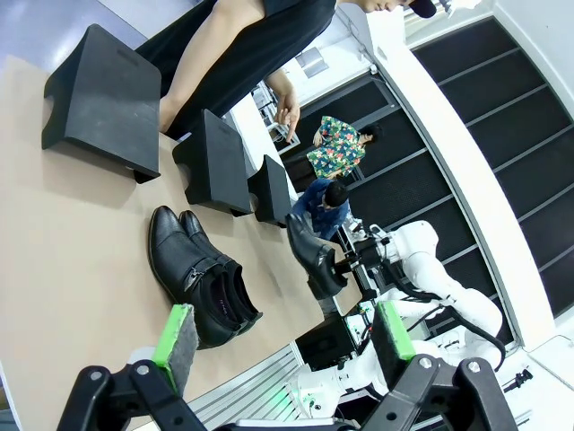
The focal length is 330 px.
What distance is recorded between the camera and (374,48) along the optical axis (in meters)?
4.53

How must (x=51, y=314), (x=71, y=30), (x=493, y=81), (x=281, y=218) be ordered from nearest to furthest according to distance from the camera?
(x=51, y=314) < (x=281, y=218) < (x=71, y=30) < (x=493, y=81)

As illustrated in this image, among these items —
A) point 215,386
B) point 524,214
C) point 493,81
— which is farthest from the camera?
point 493,81

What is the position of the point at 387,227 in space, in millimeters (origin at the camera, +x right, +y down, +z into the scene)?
(1612, 113, 5015)

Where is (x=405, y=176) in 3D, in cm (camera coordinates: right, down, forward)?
(192.9, -71.2, 500.1)

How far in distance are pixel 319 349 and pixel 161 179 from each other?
72.17 inches

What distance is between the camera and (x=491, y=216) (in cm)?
409.4

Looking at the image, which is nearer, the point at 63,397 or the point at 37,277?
the point at 63,397

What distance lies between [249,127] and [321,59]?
14.878 feet

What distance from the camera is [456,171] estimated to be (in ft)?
14.38

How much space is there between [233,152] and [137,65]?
1.246ft

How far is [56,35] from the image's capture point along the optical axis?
4.743 ft

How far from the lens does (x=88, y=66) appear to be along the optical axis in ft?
1.35

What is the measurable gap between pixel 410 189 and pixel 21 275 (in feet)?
17.14

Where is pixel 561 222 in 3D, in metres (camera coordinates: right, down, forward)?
(4.189, 0.026, 3.677)

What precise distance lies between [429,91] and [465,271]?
2.94 metres

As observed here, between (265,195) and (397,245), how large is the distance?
19.17 inches

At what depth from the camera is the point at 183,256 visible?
0.53 metres

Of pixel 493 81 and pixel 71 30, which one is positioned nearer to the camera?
pixel 71 30

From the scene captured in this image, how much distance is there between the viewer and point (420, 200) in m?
4.87

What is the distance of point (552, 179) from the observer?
12.467ft

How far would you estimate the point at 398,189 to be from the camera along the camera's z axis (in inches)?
197.66

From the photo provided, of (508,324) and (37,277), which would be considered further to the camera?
(508,324)
